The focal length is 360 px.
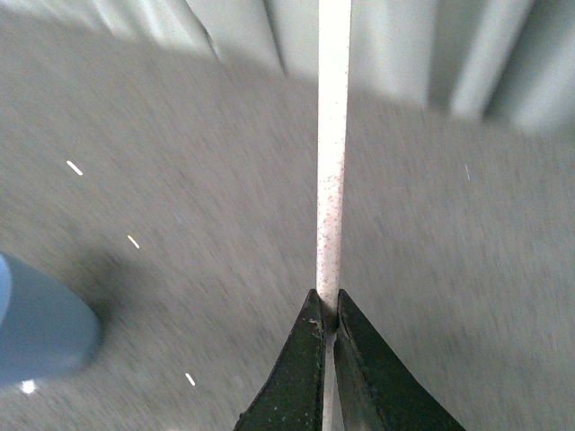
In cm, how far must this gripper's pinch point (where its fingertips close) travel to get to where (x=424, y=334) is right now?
16.9

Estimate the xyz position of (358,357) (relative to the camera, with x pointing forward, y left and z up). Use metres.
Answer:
(0.073, -0.014, -0.028)

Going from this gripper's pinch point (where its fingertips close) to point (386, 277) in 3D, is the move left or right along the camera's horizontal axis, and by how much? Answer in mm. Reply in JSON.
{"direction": "right", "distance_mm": 63}

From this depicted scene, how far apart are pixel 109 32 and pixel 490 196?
1.491 ft

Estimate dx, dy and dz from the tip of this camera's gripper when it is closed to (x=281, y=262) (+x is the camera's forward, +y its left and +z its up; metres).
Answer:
(0.172, 0.013, -0.010)

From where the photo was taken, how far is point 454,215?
27.3cm

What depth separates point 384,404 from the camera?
6.2 cm

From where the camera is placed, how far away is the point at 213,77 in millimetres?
371

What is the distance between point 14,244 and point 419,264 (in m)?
0.34

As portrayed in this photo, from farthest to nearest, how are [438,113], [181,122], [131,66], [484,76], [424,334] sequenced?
[131,66] → [181,122] → [438,113] → [484,76] → [424,334]

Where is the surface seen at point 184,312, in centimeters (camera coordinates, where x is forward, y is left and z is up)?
(26.5, 7.7, -6.8)

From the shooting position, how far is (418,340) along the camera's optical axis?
23.6 cm

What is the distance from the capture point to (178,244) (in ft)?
0.95

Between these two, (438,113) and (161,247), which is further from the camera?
(438,113)

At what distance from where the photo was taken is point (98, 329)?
0.872ft

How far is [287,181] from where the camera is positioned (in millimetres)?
305

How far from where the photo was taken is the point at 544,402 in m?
0.21

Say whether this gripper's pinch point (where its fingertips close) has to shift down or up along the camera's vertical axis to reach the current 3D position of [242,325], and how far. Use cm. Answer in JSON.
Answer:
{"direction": "down", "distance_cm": 5.3}

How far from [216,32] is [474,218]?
28.9cm

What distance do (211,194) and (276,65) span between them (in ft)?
0.52

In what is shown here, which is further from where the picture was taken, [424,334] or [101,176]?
[101,176]

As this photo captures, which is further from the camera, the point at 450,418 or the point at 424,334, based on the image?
the point at 424,334

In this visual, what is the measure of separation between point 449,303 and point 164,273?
21.2 centimetres

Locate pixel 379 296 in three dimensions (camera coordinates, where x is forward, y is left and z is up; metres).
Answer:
(0.252, -0.065, -0.054)

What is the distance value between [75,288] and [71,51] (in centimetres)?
30.5

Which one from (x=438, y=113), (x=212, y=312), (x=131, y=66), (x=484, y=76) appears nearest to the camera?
(x=212, y=312)

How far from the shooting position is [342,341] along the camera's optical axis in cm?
8.2
